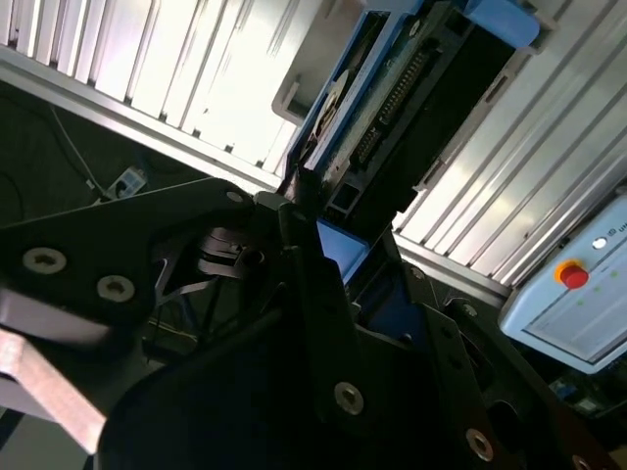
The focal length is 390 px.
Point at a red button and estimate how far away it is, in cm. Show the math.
Location: (573, 276)
Edges: (565, 268), (582, 285)
Span in the image = sqrt((582 - 565)^2 + (285 - 268)^2) = 24 px
True span ≈ 2.9 cm
Depth = focal length * true span / span in the image = 390 * 2.9 / 24 = 47.1 cm
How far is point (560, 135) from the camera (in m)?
0.452
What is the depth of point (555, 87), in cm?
42.4
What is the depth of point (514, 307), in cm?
53.3
